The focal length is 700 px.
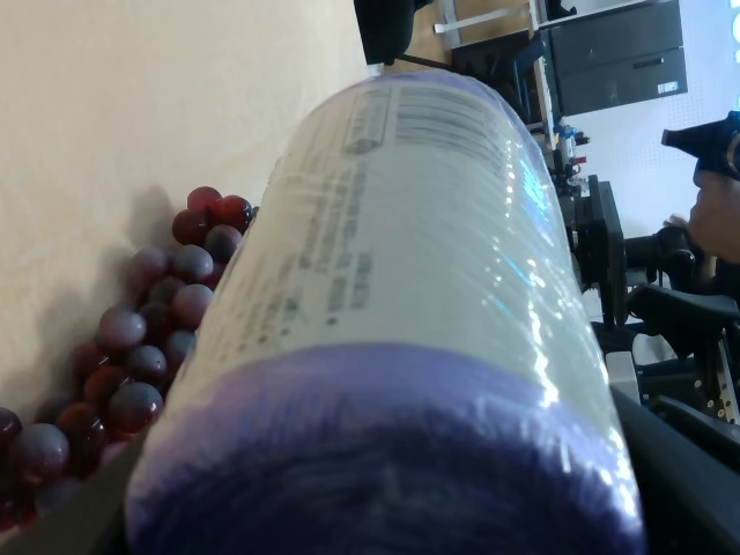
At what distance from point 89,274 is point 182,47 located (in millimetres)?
160

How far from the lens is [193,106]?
400 mm

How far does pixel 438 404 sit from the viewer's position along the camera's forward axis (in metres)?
0.066

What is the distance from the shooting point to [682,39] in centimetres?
386.3

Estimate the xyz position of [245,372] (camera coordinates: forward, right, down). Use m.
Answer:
(0.071, -0.013, 0.009)

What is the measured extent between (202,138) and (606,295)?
707mm

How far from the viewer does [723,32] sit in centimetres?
379.6

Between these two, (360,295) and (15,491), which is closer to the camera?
(360,295)

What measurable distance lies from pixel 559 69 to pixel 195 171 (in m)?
3.977

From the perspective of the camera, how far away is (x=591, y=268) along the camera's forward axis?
1003 millimetres

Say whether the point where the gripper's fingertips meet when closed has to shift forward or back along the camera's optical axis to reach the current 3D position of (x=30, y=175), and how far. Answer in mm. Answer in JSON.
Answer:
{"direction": "forward", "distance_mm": 157}

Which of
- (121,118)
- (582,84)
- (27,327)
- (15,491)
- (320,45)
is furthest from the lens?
(582,84)

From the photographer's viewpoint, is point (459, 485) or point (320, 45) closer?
point (459, 485)

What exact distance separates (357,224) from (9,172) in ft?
0.735

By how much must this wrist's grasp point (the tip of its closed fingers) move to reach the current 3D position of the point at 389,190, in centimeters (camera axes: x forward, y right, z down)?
(-2.3, -0.2, -4.0)

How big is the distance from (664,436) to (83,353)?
0.809 feet

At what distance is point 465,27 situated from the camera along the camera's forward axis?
4341 millimetres

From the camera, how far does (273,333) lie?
75 mm

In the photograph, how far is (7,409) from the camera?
232 millimetres

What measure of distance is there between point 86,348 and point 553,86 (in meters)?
4.092

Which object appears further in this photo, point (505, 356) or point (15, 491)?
point (15, 491)

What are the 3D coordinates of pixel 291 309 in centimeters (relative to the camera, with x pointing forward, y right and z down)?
(7.8, -0.9, 0.3)

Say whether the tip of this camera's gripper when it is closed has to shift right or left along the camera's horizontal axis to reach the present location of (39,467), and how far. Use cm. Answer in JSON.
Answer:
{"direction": "left", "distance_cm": 10.8}

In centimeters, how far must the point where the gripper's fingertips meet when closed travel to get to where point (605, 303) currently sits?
90.5

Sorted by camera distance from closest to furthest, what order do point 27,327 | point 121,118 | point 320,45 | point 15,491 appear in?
point 15,491 < point 27,327 < point 121,118 < point 320,45

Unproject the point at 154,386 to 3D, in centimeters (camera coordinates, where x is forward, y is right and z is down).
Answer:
(27.3, -8.4, 4.1)

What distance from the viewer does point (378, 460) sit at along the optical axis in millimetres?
66
